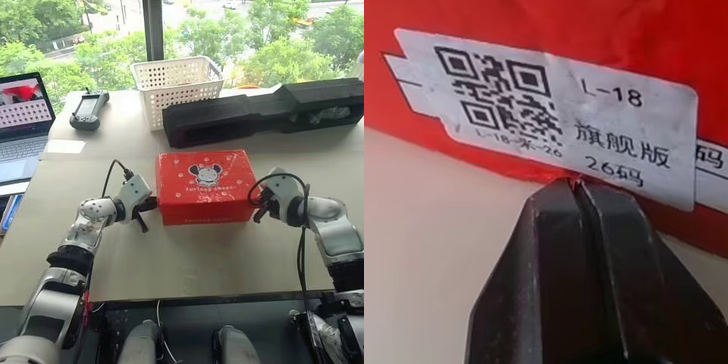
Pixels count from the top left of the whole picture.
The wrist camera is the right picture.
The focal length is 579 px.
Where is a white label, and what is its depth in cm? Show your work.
Location: (541, 113)
Opposite edges: (387, 57), (695, 151)
Apparent size = sqrt((695 - 387)**2 + (151 - 57)**2) = 322 px
Physical size ~ 4.8 cm
Distance = focal length * physical size / apparent size = 579 * 4.8 / 322 = 8.6 cm
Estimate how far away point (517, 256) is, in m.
0.071
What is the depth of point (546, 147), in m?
0.092
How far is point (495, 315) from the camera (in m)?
0.066
